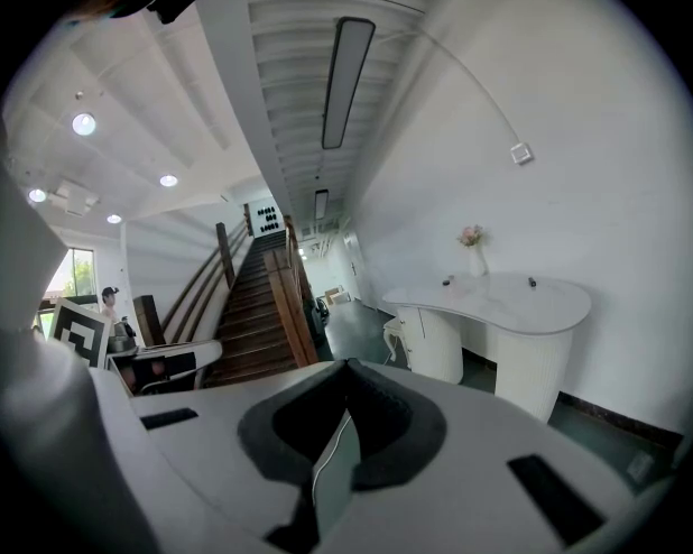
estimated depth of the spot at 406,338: 109 centimeters.
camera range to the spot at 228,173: 417 centimeters.
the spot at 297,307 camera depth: 115 centimeters.
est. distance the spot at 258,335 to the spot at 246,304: 80 centimeters.
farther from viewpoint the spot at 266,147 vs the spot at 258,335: The spot at 258,335.
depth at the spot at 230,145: 331 centimeters.
